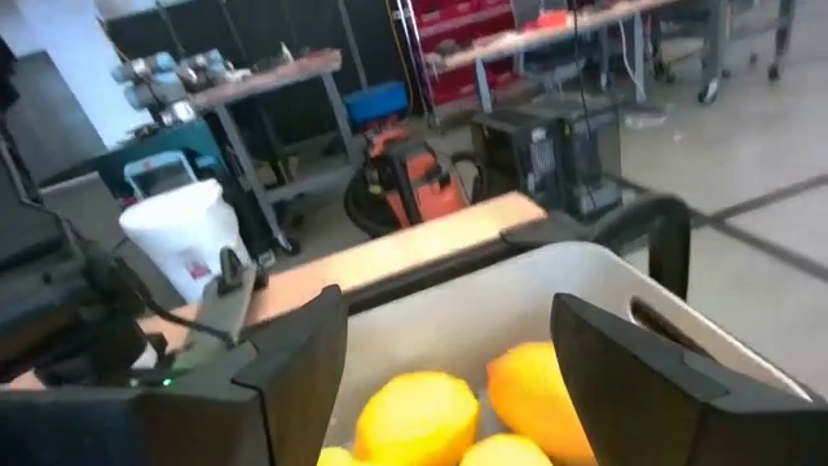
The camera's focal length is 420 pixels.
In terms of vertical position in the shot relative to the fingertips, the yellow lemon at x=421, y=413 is further down.
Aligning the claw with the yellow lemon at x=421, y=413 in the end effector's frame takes 0.009 metres to the left and 0.092 metres down.
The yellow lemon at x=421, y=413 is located 0.110 metres from the end effector's fingertips.
